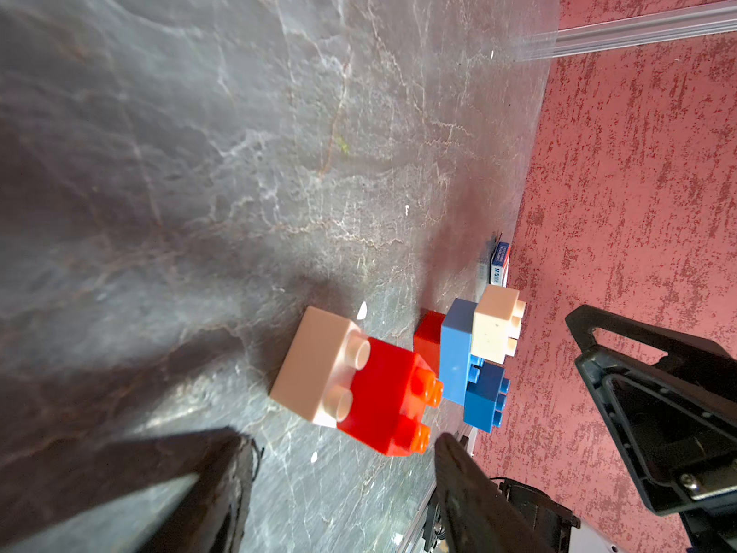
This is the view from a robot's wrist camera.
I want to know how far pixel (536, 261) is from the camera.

73.0 centimetres.

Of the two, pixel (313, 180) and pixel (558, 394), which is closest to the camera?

Pixel (313, 180).

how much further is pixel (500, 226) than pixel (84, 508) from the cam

43.1 centimetres.

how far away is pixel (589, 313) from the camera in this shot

21.0 centimetres.

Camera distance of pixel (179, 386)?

7.2 centimetres.

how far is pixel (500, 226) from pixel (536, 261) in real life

30.0 centimetres.

